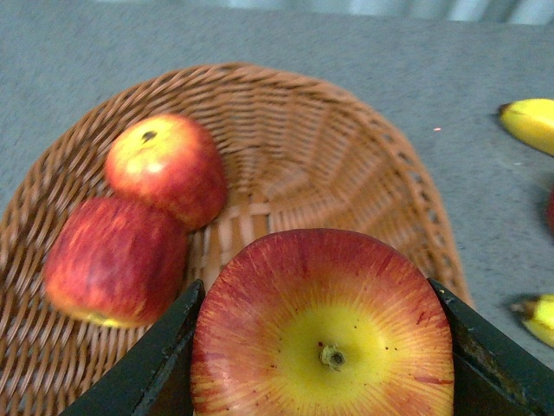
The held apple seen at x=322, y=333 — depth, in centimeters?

7.6 cm

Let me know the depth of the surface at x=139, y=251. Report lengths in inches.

6.6 in

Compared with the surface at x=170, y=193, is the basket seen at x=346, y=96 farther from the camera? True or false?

true

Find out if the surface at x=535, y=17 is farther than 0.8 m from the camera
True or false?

false

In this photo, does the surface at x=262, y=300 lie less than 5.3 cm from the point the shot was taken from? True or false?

false

